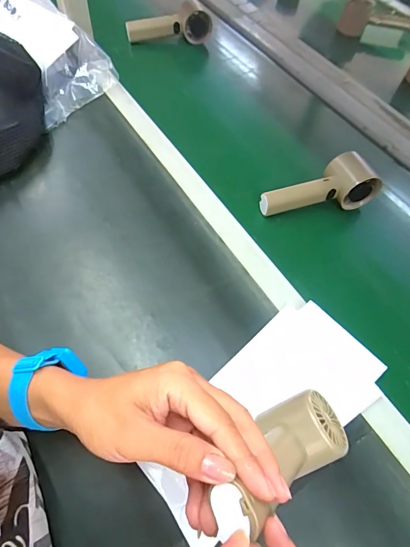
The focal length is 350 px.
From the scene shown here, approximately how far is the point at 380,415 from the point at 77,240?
1.282 feet

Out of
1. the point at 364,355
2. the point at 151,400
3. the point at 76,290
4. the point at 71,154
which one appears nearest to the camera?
the point at 151,400

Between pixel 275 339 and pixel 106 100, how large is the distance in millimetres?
462

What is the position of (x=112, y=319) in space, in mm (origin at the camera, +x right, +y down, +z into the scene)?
(-103, 51, 387)

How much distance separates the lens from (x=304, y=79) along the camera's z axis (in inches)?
25.58

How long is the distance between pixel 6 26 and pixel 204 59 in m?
0.343

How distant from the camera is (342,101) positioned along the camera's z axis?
0.621 meters

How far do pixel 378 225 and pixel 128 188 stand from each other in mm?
358

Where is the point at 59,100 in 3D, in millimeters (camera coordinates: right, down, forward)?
(-236, -281, 565)

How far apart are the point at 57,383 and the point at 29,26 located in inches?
23.99

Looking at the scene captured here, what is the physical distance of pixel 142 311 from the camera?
0.393m

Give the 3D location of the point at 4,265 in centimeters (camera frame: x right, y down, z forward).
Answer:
(-24.1, -1.0, 41.7)

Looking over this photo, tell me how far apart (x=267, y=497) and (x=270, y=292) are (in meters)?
0.247

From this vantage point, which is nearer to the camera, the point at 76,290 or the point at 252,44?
the point at 76,290

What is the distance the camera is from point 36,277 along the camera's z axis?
0.410 m

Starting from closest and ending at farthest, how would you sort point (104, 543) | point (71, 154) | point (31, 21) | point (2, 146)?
1. point (104, 543)
2. point (2, 146)
3. point (71, 154)
4. point (31, 21)

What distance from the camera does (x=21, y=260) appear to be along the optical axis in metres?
0.422

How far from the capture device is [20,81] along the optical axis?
0.516 metres

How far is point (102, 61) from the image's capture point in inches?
22.42

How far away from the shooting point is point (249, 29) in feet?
2.371

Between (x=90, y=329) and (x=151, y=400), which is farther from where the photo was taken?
(x=90, y=329)

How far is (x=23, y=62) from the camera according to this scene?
0.519 meters

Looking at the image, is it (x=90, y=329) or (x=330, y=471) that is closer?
(x=330, y=471)
